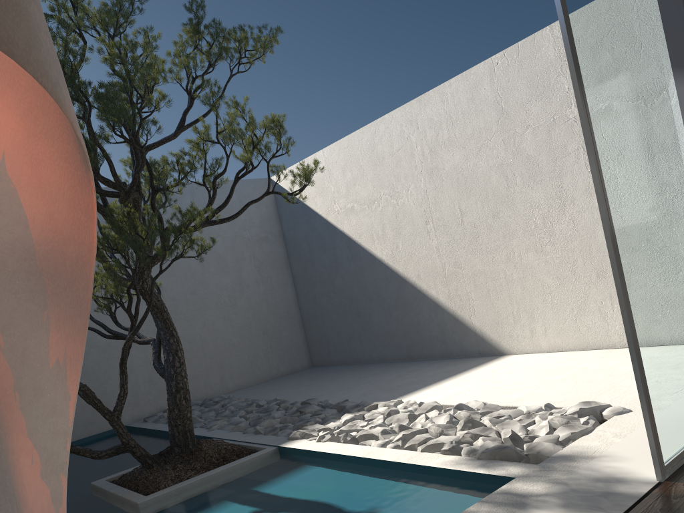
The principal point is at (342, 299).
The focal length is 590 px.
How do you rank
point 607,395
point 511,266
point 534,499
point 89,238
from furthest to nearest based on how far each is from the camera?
point 511,266 → point 607,395 → point 534,499 → point 89,238

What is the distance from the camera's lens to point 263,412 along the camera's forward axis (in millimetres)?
5554

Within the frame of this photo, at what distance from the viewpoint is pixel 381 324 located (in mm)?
7154

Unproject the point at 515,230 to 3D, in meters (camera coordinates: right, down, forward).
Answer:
(1.61, -0.64, 5.50)

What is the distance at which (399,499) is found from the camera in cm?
277

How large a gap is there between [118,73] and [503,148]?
363cm

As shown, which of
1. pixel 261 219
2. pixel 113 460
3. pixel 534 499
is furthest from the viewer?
pixel 261 219

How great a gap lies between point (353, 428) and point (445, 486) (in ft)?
4.26

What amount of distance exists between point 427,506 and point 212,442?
215 cm

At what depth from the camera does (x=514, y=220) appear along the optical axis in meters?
5.49

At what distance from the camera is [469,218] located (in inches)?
232

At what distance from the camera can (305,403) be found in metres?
5.42

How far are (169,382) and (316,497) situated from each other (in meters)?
1.54

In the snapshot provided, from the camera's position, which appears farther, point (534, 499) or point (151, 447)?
point (151, 447)

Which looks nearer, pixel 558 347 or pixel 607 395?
pixel 607 395

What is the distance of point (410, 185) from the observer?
6.39m

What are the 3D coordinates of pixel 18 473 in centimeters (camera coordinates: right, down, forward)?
(-16, 9, 30)

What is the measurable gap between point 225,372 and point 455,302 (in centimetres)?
316

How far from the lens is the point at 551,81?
4.98 m

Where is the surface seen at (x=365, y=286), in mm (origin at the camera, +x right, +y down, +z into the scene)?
(291, -161, 7242)

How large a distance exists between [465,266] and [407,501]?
3660 mm

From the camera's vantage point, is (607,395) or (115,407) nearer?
(607,395)

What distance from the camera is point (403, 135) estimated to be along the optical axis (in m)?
6.34
